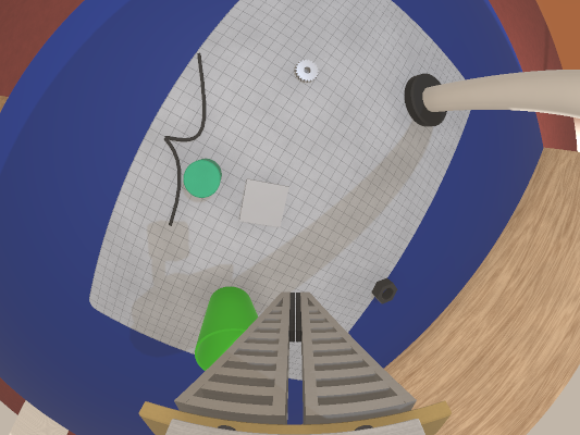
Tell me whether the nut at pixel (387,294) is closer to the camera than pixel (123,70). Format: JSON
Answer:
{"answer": false}
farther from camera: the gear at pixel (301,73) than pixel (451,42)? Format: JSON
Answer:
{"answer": false}
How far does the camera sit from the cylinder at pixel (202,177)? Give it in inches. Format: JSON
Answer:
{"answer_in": 10.0}
